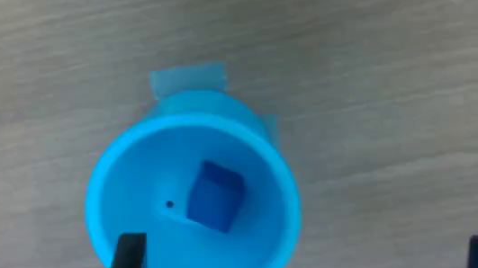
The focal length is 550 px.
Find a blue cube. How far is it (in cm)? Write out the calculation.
Position in the image: (217, 195)
Opposite edges: (204, 225), (228, 169)
Size in the image = √((228 − 204)² + (225 − 169)²) = 61 px
Physical size ≈ 3.4 cm
Depth = focal length × physical size / size in the image = 550 × 3.4 / 61 = 30.7 cm
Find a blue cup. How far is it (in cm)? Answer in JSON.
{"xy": [142, 180], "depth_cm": 31.9}
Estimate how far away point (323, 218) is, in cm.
33.1
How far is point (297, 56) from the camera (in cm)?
31.1
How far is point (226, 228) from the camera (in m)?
0.300
